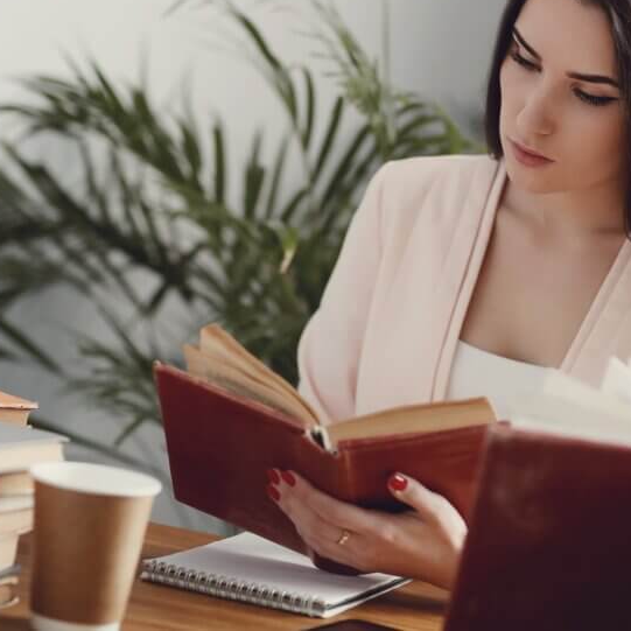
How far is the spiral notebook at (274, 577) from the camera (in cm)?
215.7
